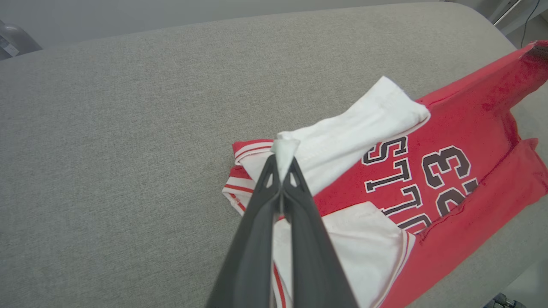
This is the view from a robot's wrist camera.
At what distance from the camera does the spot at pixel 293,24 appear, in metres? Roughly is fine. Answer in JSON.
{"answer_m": 0.35}
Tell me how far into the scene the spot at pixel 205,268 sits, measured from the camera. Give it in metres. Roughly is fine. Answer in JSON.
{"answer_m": 0.19}
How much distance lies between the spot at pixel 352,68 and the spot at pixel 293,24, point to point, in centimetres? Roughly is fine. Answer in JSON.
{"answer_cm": 13}
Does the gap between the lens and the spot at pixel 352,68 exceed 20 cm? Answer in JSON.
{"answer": true}
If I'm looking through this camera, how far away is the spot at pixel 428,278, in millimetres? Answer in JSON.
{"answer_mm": 211}
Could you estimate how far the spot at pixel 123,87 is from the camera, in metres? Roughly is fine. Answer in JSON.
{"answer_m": 0.25}
